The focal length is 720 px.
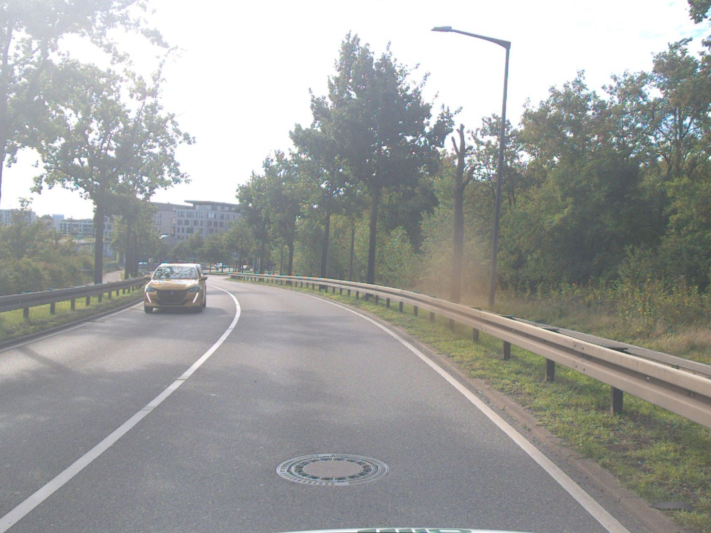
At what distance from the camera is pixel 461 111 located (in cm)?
2804

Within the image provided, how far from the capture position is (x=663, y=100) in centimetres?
3137

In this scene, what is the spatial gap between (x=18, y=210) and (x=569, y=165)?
106 feet

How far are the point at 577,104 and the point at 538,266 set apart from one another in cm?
929

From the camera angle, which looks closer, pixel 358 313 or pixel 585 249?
pixel 358 313

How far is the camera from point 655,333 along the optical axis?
15.1 metres

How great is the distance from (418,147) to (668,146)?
40.6ft

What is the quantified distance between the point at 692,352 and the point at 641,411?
242 inches

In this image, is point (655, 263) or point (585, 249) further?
point (585, 249)

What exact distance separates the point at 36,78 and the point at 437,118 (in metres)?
16.8

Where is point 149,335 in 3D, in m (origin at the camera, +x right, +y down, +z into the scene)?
(-4.42, 1.41, 15.59)

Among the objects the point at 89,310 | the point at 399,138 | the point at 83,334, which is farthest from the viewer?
the point at 399,138

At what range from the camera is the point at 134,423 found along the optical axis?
277 inches

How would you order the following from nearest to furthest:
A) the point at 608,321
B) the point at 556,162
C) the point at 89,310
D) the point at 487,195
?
the point at 608,321 → the point at 89,310 → the point at 556,162 → the point at 487,195

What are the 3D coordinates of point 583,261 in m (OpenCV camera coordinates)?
(10.73, -0.22, 33.40)

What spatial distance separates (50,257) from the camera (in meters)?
40.5

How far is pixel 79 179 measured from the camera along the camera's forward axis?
88.1 feet

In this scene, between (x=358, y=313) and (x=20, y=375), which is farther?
(x=358, y=313)

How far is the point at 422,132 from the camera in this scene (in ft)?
87.9

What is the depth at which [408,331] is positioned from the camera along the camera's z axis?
15.3 meters

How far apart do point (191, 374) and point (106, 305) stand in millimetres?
13895

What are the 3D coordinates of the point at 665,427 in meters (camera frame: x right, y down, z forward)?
(2.76, 1.36, 6.31)

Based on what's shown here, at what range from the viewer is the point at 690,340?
13.0m
